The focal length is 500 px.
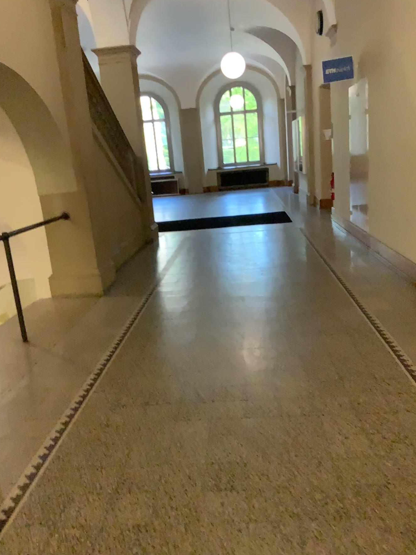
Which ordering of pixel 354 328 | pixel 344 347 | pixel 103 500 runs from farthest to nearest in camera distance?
pixel 354 328 → pixel 344 347 → pixel 103 500

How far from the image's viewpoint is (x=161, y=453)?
254cm

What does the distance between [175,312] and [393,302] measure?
77.4 inches

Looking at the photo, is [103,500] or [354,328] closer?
[103,500]

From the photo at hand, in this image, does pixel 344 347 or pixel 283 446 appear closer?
pixel 283 446

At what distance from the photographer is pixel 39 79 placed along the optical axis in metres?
4.68

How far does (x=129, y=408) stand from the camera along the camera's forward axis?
9.89 feet

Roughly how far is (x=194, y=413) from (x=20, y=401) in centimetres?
118

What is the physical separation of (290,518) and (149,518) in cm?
58

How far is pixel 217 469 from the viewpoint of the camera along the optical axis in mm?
2372

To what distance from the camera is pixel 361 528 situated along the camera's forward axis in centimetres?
193

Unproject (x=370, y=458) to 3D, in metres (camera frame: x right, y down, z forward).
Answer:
(0.76, 0.84, 2.34)

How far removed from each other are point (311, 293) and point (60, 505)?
324 centimetres

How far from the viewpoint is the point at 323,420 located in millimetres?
2700

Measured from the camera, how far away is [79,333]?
14.5ft

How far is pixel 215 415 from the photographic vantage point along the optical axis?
113 inches

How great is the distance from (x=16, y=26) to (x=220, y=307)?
9.81 feet

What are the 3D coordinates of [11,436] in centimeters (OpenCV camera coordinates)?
(-110, 89, 281)

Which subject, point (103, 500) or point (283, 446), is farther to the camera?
point (283, 446)

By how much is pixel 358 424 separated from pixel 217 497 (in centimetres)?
88

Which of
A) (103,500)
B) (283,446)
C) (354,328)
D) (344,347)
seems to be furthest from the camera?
(354,328)

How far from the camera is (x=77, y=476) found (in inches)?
94.5

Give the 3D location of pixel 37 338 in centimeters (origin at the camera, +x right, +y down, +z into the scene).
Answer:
(-149, 53, 440)
